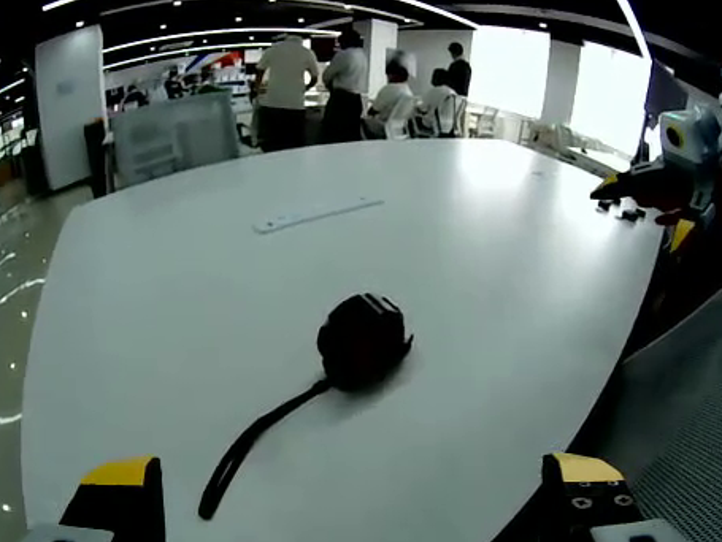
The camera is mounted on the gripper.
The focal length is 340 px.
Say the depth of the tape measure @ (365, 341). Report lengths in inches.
around 11.9 in
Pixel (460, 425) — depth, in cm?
around 28.8 cm
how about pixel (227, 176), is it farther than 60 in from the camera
nope
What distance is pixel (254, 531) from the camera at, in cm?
around 19.2 cm
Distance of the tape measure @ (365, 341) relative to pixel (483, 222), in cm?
around 50.8 cm
